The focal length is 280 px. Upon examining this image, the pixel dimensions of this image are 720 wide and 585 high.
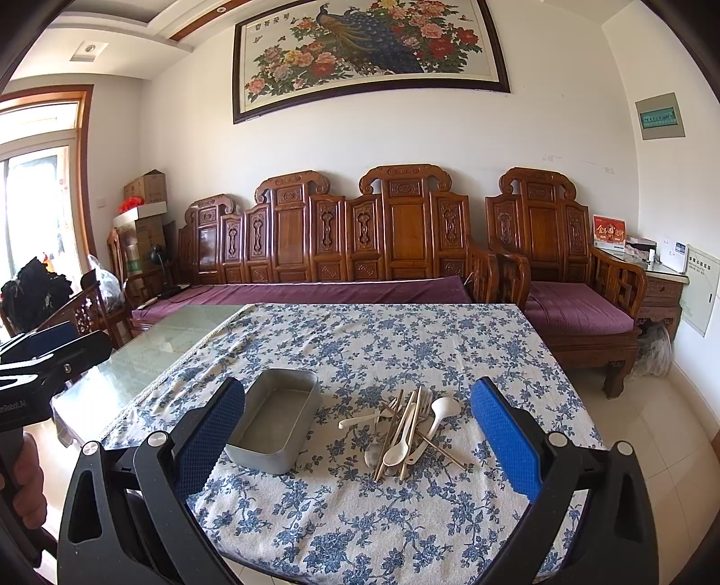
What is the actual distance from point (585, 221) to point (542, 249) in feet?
1.259

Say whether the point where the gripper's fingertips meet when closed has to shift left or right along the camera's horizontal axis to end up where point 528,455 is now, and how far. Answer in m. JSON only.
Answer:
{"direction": "right", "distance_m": 0.051}

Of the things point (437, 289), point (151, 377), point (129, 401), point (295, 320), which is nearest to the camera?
point (129, 401)

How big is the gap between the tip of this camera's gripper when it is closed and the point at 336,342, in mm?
598

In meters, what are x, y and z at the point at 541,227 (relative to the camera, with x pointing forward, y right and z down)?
(1.276, 1.032, -0.431)

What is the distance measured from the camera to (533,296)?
3.527 ft

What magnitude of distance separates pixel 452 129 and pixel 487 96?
0.334 m

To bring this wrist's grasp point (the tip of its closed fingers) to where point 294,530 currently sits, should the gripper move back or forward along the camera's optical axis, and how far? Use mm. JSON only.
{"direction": "forward", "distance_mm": 129}

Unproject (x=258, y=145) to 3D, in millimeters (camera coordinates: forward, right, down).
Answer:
(1544, -660, -1056)

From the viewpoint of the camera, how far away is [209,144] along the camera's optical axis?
5.225ft

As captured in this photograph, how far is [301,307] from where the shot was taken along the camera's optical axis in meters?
0.958

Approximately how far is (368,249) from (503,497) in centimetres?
139.7

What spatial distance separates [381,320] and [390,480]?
1.732 ft

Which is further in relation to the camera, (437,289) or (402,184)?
(402,184)

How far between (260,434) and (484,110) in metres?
1.789

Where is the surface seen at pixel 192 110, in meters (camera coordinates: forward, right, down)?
(1.501, -1.313, -1.539)

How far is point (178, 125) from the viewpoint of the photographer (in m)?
1.564

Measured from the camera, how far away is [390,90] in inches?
49.91

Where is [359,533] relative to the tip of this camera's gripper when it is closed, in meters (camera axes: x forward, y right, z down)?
(0.128, 0.000, 0.248)

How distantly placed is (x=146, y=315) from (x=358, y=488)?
5.601 feet

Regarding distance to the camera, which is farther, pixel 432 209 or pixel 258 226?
pixel 258 226

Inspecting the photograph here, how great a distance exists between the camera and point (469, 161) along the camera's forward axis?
1333mm

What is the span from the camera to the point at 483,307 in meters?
0.834

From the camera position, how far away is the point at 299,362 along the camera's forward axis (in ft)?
2.095

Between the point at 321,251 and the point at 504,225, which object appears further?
the point at 321,251

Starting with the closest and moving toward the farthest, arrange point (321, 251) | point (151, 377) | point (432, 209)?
1. point (151, 377)
2. point (432, 209)
3. point (321, 251)

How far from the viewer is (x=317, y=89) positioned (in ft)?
4.347
